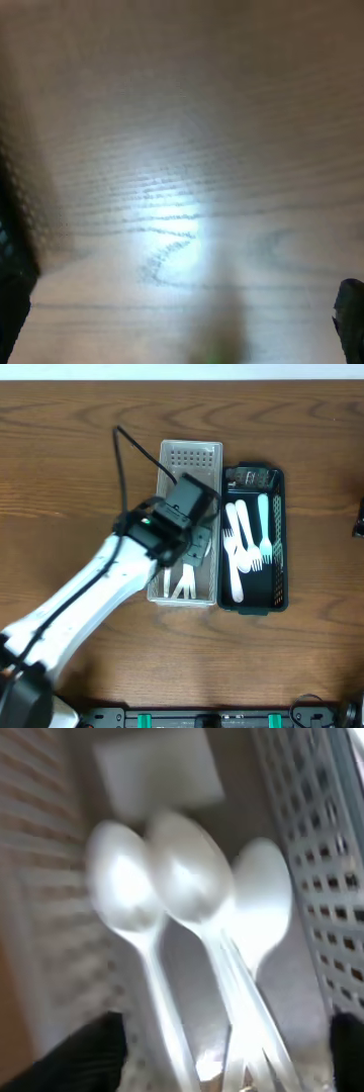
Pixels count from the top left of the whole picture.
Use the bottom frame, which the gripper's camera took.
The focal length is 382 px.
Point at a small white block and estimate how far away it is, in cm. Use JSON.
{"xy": [156, 762], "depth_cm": 21.1}
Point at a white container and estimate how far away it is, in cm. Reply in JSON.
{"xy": [314, 863], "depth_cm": 17.5}
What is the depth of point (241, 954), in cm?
21.5
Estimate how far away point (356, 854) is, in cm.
13.0
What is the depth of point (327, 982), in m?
0.204
